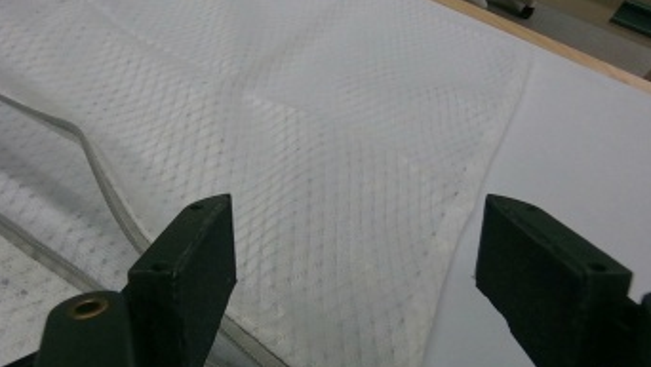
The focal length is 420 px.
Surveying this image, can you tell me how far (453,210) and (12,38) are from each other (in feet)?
0.811

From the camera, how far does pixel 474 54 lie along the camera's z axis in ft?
1.005

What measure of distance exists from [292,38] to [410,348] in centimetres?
20.5

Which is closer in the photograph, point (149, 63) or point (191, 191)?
point (191, 191)

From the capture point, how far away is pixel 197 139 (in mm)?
198

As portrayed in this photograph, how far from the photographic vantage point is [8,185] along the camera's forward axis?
0.165m

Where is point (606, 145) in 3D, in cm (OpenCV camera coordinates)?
(17.8, -2.4, 26.2)

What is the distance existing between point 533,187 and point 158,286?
210mm

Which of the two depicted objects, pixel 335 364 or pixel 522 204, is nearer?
pixel 522 204

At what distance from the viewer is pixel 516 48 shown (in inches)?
12.79

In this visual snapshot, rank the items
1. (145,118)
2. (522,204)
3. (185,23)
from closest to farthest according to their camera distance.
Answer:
(522,204)
(145,118)
(185,23)

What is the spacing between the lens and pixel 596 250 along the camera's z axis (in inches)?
2.93

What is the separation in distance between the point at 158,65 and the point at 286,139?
8.6cm

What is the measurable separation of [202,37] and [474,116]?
0.173 m

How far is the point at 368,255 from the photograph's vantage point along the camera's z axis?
173 mm

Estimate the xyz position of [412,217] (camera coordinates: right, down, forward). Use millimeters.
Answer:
(40, 16, 191)

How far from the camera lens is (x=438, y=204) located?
0.200 meters

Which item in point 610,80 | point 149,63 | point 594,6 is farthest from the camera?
point 594,6

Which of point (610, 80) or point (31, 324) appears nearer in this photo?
point (31, 324)

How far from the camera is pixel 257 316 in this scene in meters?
0.146

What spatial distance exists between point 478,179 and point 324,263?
0.331 ft

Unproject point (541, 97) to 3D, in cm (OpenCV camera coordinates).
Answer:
(14.8, -5.8, 28.4)

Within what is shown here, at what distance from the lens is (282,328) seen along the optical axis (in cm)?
14.5
